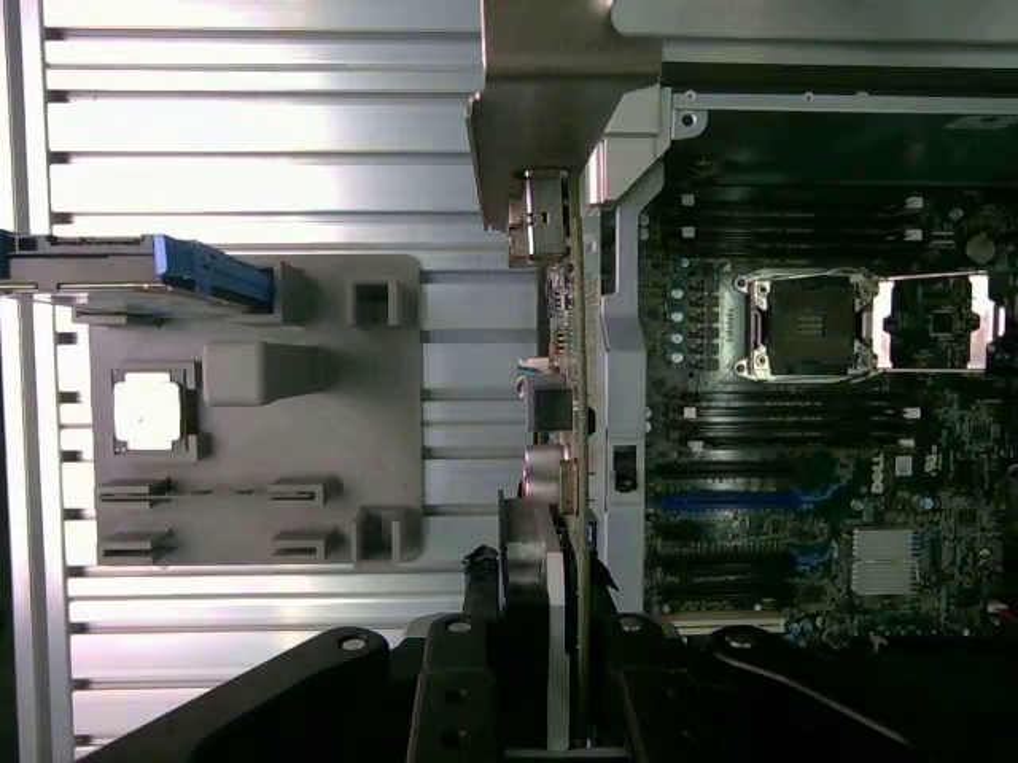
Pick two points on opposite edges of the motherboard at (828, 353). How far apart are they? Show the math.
Actual span ≈ 30.8 cm
Edges: (828, 186), (828, 646)
Apparent span = 646 − 186 = 460 px
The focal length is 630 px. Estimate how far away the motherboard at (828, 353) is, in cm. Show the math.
Depth = focal length × actual span / apparent span = 630 × 30.8 / 460 = 42.2 cm
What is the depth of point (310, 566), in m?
0.430
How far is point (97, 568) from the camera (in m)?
0.428
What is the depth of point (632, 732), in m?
0.078
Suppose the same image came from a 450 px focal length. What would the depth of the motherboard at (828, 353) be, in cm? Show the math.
Depth = focal length × actual span / apparent span = 450 × 30.8 / 460 = 30.1 cm
